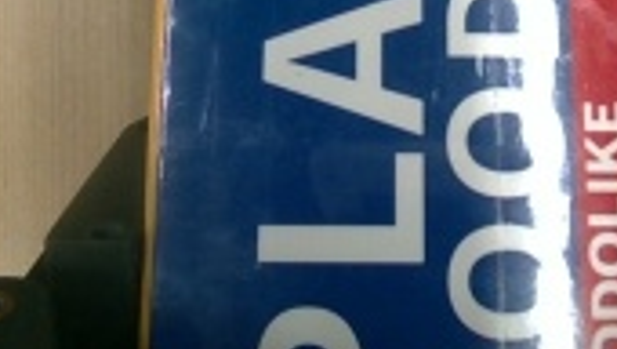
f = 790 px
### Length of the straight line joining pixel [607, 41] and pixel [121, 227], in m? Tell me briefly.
Estimated: 0.050 metres.

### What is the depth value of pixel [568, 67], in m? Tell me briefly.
Depth: 0.072 metres.

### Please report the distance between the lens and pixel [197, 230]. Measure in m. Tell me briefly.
Looks like 0.074 metres.

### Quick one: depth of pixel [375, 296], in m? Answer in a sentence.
It's 0.071 metres away.

